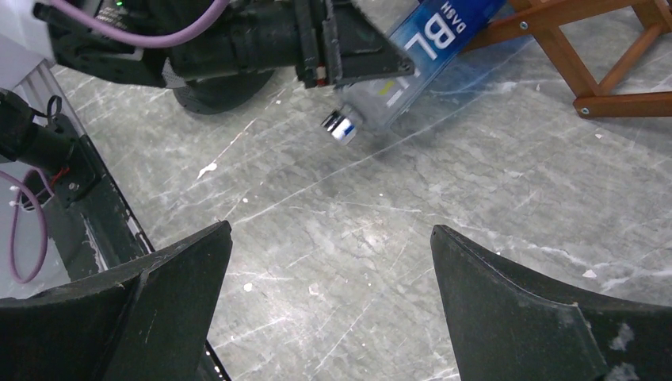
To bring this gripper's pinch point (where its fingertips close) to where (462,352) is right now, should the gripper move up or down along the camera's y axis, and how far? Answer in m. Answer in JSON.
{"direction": "down", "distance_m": 0.034}

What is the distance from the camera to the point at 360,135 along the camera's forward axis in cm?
41.3

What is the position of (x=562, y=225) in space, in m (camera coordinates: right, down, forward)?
(0.202, 0.034, 0.313)

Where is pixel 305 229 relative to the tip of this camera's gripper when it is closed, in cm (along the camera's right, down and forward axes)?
(-3.6, 2.8, 24.2)

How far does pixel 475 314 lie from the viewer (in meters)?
0.10

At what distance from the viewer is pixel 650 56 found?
13.41 inches

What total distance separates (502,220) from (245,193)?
0.975 ft

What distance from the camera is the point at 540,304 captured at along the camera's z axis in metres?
0.07

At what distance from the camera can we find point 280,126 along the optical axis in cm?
45.6

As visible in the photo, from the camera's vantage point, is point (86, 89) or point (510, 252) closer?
point (510, 252)

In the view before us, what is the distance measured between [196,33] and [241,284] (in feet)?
0.87

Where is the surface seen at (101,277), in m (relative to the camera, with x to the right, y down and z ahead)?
(-0.062, 0.023, 0.088)

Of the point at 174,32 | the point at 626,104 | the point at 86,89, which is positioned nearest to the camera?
the point at 174,32

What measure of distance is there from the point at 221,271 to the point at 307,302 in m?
0.24

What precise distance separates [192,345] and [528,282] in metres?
0.10

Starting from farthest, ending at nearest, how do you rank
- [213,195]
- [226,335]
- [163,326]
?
1. [213,195]
2. [226,335]
3. [163,326]

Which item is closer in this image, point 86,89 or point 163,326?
point 163,326

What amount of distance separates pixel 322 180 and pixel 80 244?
37.4 cm

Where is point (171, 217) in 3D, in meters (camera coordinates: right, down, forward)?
(-0.229, 0.038, 0.460)

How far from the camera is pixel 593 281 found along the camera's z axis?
0.955ft

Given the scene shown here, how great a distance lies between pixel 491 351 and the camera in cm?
8.8

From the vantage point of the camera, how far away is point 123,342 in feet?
0.26

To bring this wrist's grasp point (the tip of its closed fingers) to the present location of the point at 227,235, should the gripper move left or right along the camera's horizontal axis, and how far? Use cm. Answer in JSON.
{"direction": "left", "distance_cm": 4.4}

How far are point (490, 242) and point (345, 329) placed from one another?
165 mm

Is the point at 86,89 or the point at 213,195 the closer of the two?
the point at 213,195

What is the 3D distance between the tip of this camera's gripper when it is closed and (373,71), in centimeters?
19.8

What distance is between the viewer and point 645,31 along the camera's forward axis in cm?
33.8
